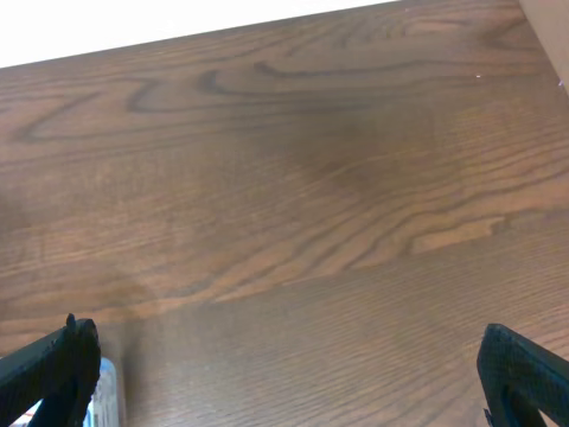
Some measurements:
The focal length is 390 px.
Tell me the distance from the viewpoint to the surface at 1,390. It's about 6.5cm away.
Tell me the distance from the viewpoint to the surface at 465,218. It's about 44.1cm away.
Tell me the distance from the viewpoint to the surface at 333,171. It's about 45.5cm away.
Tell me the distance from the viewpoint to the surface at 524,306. It's about 41.1cm away.
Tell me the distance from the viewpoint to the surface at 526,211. It's about 44.6cm away.
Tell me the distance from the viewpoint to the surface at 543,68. It's about 51.2cm away.
